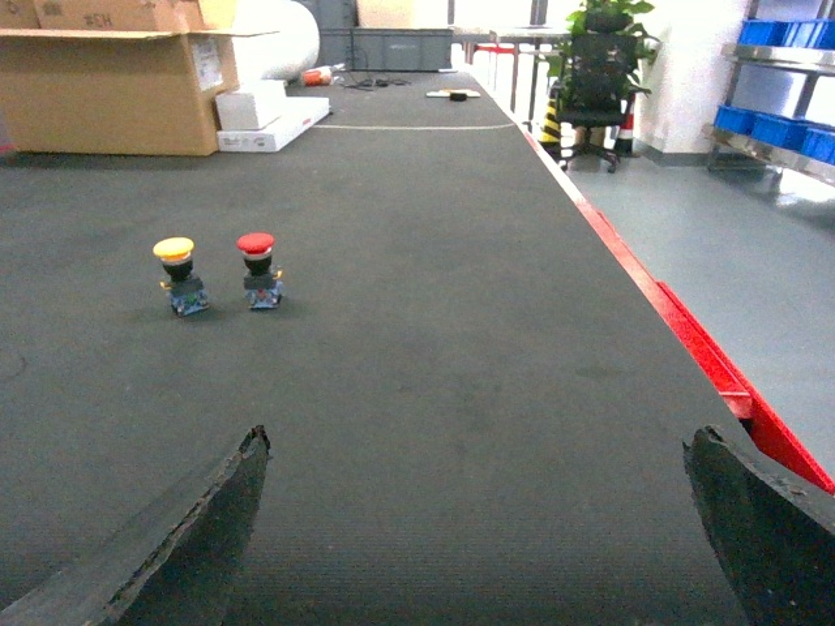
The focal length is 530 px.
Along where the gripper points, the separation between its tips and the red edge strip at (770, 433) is 26 centimeters.
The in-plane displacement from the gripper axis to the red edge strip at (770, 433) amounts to 27 centimeters to the right and 23 centimeters down.
